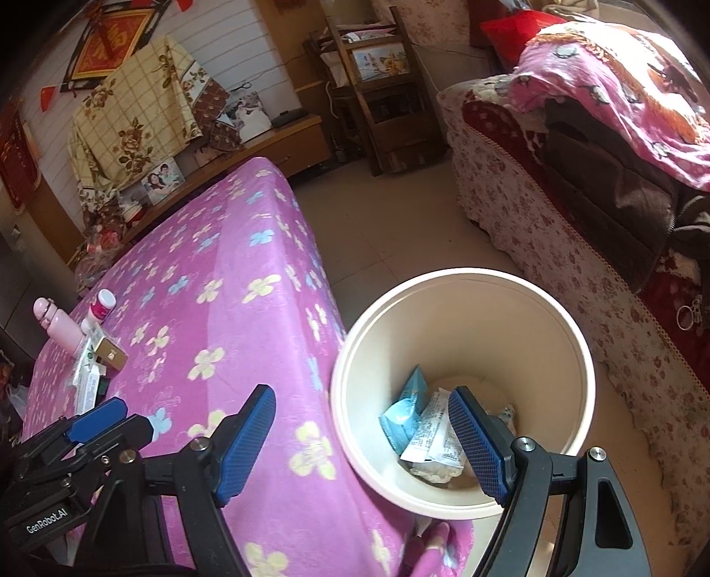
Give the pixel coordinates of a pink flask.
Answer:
(59,326)

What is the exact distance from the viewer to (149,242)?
590 millimetres

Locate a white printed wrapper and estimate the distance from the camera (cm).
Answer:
(433, 438), 32.5 cm

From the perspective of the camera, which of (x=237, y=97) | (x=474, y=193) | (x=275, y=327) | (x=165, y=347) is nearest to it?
(x=275, y=327)

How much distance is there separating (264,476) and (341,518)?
55 millimetres

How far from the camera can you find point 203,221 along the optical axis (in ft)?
1.569

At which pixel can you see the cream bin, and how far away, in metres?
[574, 427], 0.159 metres

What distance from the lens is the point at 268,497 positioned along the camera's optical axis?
124mm

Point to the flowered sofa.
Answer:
(534, 230)

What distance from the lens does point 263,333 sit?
0.218 m

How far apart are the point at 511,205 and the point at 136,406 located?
786mm

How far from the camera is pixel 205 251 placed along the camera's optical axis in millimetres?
373

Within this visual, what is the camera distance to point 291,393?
0.174 metres

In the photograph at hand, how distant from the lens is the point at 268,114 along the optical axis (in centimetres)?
135.9

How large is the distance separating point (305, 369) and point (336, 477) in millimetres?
84

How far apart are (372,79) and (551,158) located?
1.069 metres

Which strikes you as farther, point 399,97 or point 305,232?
point 399,97

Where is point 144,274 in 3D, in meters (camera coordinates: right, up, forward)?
(-0.427, 0.040, 0.440)

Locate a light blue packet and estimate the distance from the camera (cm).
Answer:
[406,411], 35.5 cm

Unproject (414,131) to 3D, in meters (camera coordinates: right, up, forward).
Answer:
(0.280, 0.768, 1.163)

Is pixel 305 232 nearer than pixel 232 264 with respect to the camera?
No

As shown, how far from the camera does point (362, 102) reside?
1.053 m
